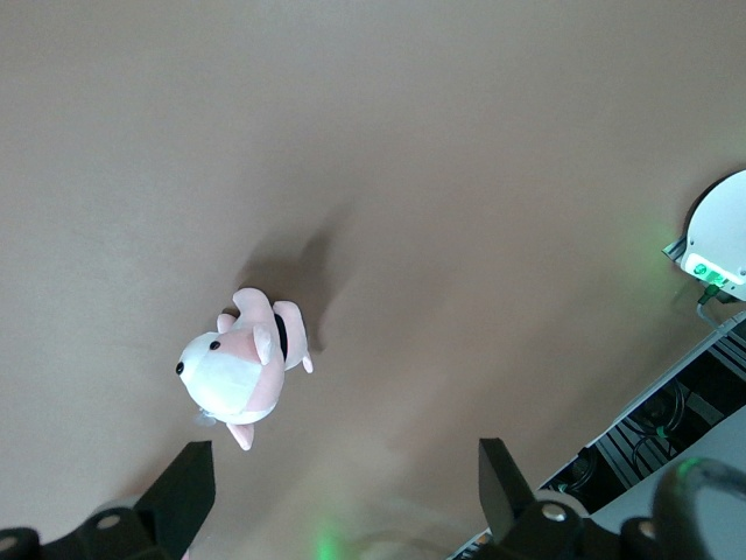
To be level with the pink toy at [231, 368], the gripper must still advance 29.3 centimeters.
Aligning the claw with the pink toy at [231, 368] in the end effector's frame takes 13.4 centimeters to the left and 6.3 centimeters down.
